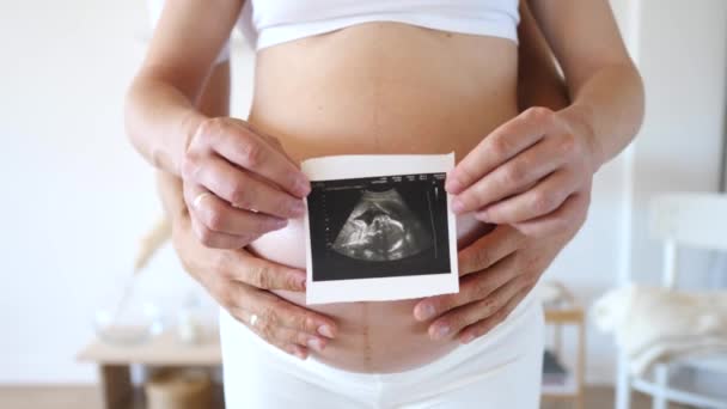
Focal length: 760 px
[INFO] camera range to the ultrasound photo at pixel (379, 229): 57.4 centimeters
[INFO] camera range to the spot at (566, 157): 51.0 centimeters
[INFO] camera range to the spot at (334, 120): 61.4 centimeters
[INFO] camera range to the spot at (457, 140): 61.4 centimeters
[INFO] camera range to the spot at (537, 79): 75.3 centimeters
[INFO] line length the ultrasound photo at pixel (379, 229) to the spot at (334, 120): 10.2 centimeters
